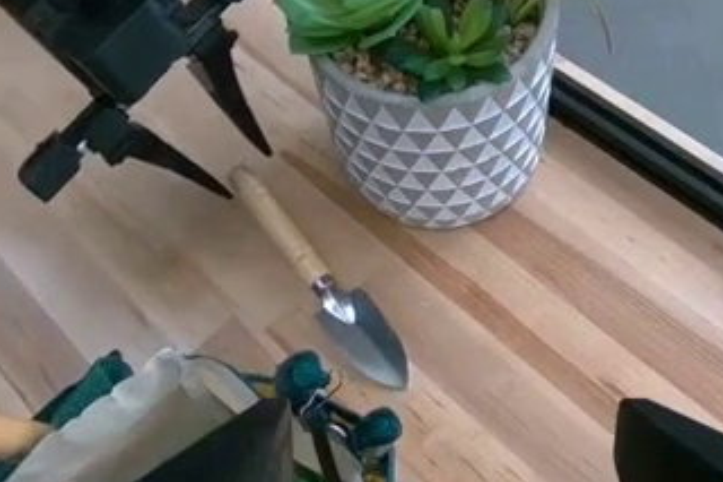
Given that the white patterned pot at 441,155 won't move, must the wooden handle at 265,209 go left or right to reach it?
right
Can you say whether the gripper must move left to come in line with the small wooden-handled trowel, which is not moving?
yes
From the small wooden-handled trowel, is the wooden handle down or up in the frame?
up
